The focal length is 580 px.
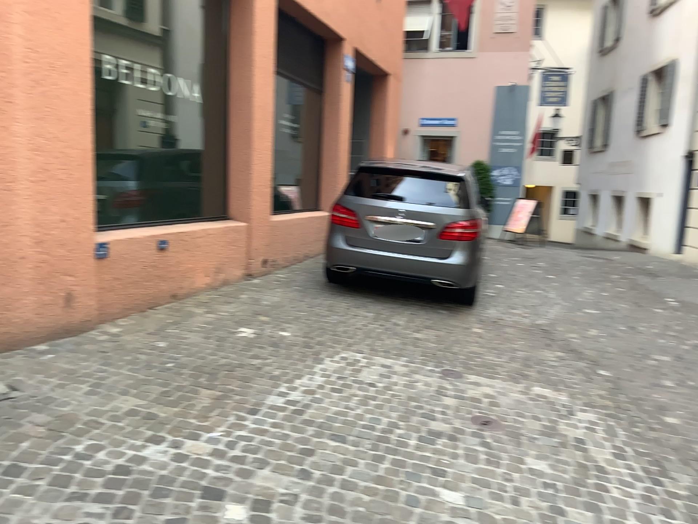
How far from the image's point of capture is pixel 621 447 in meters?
3.38

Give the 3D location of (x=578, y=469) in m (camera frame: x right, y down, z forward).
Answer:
(1.24, 1.09, 3.05)

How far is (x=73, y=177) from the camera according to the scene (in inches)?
152

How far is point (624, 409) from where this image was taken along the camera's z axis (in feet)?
13.1

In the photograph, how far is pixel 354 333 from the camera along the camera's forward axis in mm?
4945

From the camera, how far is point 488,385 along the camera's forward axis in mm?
4113

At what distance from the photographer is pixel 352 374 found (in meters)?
3.99

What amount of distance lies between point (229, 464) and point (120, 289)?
232 centimetres

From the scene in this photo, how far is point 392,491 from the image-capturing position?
2605 millimetres

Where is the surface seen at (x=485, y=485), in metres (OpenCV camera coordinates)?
(0.68, 1.07, 2.77)

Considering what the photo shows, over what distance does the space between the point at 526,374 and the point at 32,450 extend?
11.1 feet

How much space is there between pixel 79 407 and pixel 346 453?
139 centimetres

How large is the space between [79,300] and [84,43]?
5.64 ft

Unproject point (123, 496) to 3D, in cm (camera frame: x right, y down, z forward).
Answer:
(-86, 92, 227)

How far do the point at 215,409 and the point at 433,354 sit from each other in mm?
2040

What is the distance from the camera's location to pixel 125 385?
3.34 meters

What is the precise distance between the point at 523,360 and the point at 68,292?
3.51 m

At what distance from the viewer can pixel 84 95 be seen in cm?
384
